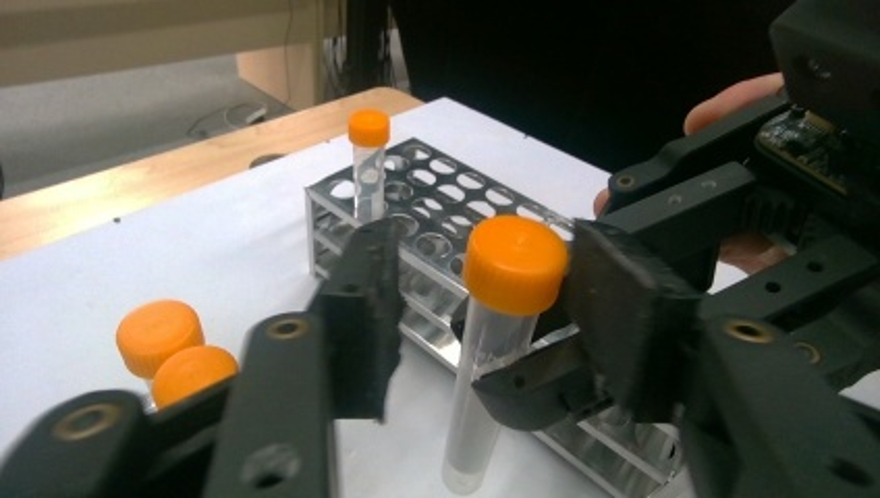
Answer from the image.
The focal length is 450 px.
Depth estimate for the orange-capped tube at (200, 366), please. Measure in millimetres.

~119 millimetres

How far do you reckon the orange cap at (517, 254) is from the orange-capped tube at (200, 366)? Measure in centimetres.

~8.9 centimetres

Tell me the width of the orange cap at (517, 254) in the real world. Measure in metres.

~0.020 metres

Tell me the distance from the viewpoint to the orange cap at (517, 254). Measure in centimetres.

~9.2 centimetres

